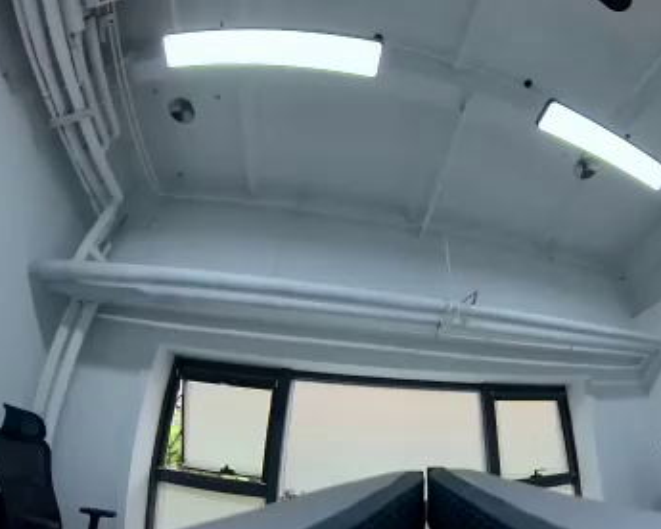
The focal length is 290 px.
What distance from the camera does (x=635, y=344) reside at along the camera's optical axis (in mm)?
1582

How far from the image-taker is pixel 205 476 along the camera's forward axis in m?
1.737

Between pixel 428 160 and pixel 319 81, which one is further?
pixel 428 160

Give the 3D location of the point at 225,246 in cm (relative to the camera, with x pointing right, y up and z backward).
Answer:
(-84.7, 15.9, -243.9)

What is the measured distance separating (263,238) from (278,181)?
1.928 ft

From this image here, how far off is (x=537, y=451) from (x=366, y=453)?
1.520 meters

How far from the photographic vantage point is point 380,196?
8.731 ft

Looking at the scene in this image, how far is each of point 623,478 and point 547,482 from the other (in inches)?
29.90

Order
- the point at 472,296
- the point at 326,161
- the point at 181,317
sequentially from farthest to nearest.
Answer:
1. the point at 326,161
2. the point at 181,317
3. the point at 472,296

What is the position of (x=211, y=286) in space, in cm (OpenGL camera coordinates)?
(-70.1, -11.1, -175.5)

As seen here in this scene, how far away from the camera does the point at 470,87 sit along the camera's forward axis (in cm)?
172.9

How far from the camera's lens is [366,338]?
2072mm

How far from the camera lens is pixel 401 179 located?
8.220 feet

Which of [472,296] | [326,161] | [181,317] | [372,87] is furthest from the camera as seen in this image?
[326,161]

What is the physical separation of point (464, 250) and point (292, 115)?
6.040ft

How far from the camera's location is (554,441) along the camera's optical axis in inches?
67.35

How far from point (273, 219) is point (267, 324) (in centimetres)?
95.2

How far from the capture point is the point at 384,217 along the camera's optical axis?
265.7cm

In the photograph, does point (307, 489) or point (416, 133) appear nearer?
point (307, 489)

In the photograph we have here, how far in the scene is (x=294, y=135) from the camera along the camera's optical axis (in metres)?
2.413

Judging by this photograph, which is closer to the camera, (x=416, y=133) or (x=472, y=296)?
(x=472, y=296)

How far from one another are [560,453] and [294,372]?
2482 mm

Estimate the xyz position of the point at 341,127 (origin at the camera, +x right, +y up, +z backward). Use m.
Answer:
(0.051, 1.077, -2.300)
